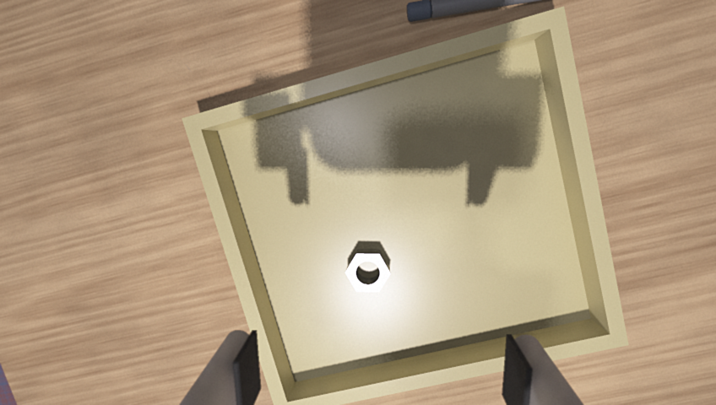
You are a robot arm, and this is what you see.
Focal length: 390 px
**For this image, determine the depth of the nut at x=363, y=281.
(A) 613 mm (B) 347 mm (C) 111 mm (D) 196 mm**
D

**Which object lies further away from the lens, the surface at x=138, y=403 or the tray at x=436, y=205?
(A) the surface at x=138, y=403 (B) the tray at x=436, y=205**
A

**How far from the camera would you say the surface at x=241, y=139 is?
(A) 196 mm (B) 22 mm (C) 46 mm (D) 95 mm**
A

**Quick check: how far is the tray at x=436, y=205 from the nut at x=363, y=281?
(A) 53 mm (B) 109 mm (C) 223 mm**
A

